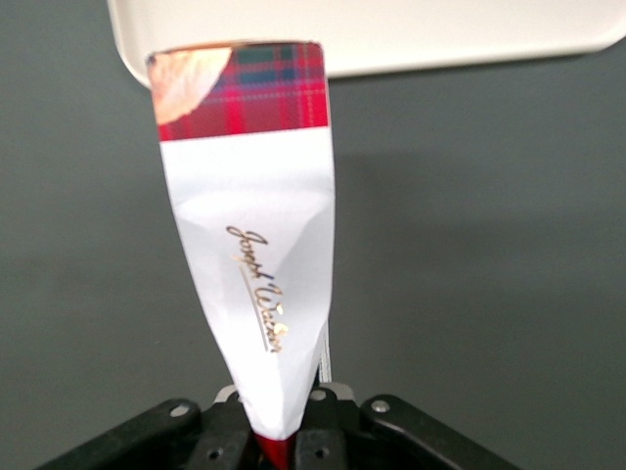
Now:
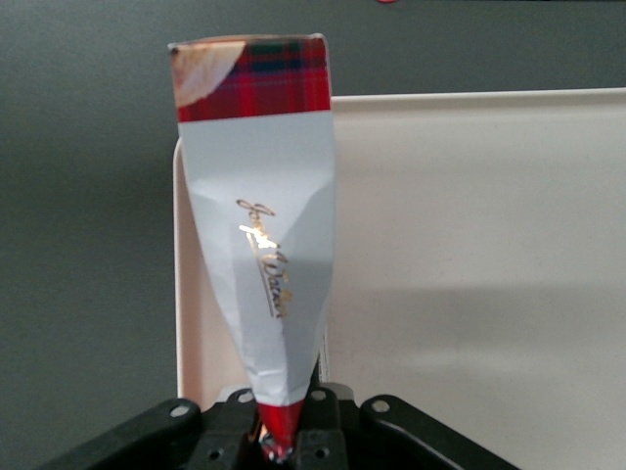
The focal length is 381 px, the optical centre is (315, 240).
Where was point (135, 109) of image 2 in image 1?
out of view
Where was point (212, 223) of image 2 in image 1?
moved
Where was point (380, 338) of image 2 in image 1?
out of view
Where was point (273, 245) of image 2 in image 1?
moved
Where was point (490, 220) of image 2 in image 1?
out of view
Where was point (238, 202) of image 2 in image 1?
moved
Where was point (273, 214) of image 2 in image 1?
moved
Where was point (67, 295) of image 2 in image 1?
out of view
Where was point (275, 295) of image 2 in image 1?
moved
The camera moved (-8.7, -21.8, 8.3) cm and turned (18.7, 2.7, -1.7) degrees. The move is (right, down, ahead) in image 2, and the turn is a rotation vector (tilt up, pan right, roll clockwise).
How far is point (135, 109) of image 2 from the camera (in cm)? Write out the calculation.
In image 1: out of view, so can't triangulate
Depth ≈ 21.8 cm
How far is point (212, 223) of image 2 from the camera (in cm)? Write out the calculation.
In image 1: it moved, so can't triangulate
Depth ≈ 9.9 cm
